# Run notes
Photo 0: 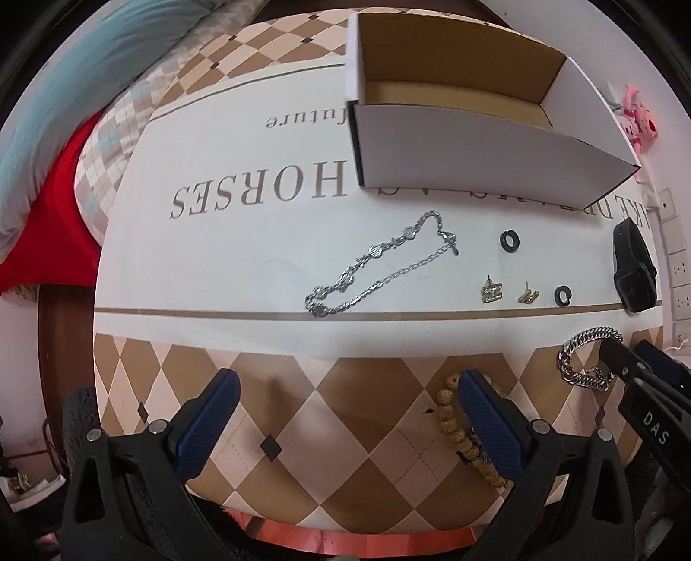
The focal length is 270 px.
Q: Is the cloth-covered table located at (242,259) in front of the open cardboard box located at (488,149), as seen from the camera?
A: no
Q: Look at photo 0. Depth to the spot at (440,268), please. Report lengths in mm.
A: Its depth is about 144 mm.
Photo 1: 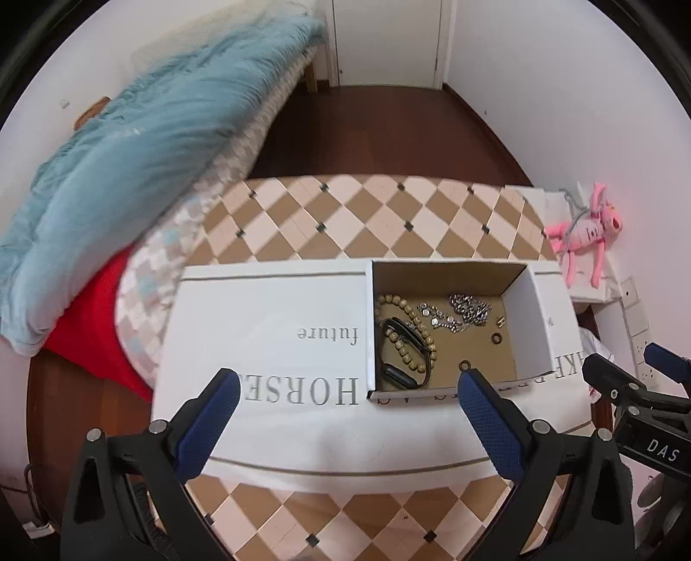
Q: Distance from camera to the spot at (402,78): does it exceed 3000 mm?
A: no
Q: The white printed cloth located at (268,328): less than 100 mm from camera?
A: no
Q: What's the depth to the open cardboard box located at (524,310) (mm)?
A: Maybe 242 mm.
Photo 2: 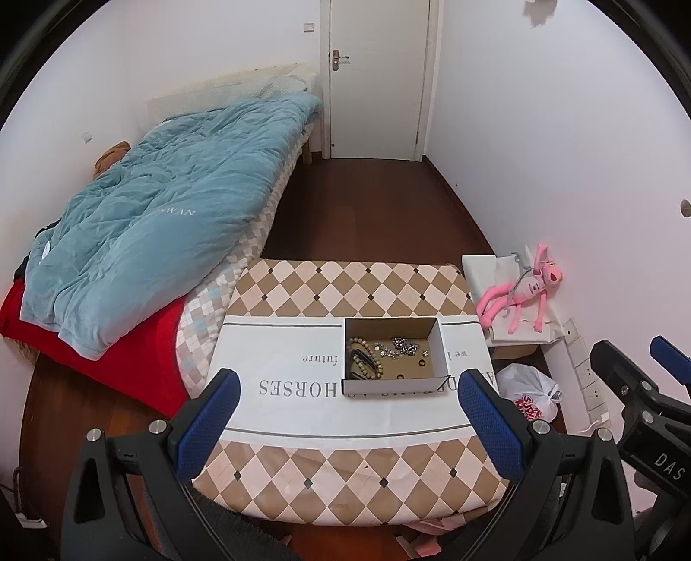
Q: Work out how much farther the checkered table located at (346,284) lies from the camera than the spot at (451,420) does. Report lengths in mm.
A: The gap is 205 mm.
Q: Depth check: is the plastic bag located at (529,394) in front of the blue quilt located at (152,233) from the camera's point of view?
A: no
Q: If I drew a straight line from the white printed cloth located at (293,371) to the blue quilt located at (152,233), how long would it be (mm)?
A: Best guess: 439 mm.
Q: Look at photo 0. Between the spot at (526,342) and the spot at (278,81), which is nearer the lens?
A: The closer one is the spot at (526,342).
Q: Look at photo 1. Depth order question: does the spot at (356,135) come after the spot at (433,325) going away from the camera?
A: yes
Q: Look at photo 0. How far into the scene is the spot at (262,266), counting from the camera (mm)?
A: I'd say 155 mm.
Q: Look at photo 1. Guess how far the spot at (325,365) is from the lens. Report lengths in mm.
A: I'd say 270 mm.
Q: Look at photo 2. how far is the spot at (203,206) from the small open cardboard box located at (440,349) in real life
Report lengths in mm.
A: roughly 616 mm
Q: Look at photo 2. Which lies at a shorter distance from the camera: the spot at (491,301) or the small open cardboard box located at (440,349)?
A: The small open cardboard box located at (440,349) is nearer.
